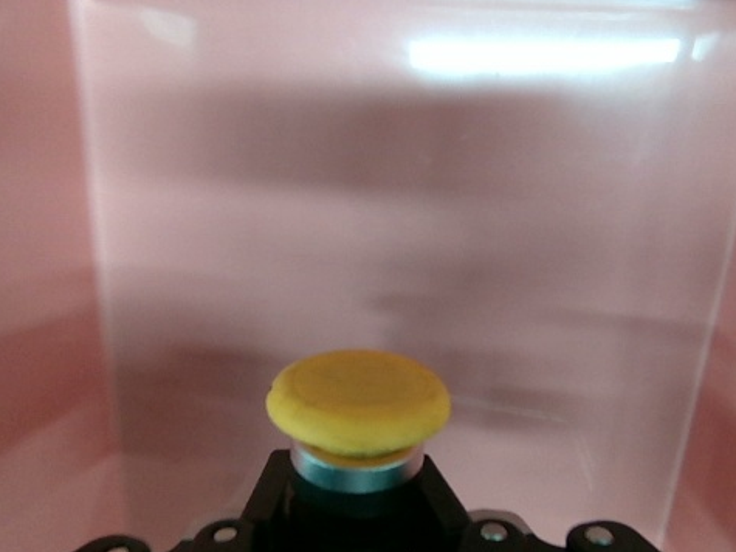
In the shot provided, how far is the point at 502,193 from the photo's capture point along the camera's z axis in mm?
197

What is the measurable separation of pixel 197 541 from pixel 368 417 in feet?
0.131

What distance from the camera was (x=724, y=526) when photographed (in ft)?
0.637

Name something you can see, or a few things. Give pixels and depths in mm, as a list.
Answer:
- button (360, 407): 128 mm

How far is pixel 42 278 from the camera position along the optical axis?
21.4cm

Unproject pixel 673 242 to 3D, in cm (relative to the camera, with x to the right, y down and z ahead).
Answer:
(10.1, -1.1, 19.2)

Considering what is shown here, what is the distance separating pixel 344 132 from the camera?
203mm

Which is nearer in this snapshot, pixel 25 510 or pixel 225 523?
pixel 225 523

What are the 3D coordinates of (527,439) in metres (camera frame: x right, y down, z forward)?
(0.060, 0.061, 0.224)

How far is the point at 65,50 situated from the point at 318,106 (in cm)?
8.9

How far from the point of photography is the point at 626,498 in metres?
0.223

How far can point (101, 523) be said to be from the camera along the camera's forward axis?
25.4 cm

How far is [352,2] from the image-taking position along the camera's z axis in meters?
0.187

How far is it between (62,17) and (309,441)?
0.172m

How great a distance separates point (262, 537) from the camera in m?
0.123

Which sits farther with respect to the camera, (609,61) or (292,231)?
(292,231)

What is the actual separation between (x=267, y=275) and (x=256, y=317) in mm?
18
